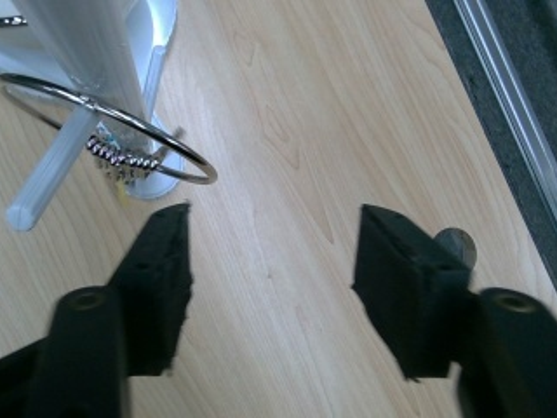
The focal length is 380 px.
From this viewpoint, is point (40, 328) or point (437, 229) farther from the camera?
point (437, 229)

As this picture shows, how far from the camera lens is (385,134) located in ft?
1.165

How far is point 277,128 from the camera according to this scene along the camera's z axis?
328mm

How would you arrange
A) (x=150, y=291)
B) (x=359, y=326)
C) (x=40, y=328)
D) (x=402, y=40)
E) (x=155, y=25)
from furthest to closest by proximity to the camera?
(x=402, y=40) > (x=359, y=326) > (x=155, y=25) > (x=40, y=328) > (x=150, y=291)

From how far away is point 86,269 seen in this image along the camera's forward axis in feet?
0.920

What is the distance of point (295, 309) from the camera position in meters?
0.326

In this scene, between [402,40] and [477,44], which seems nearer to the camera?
[402,40]

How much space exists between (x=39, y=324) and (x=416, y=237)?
11.50 inches

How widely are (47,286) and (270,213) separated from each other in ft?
0.607

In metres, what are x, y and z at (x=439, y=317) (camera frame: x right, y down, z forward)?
(0.030, 0.021, 0.074)

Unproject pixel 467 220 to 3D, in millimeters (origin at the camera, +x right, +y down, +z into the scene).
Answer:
(177, 11, 375)

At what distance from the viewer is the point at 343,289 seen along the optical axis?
0.339 metres

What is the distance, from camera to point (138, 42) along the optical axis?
28.6cm

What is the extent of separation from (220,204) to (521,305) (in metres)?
0.259

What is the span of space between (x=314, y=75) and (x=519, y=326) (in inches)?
12.08

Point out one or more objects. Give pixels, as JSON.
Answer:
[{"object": "key ring", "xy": [136, 147]}]

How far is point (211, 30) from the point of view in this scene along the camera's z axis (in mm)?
316

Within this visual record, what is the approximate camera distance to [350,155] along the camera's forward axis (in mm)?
345
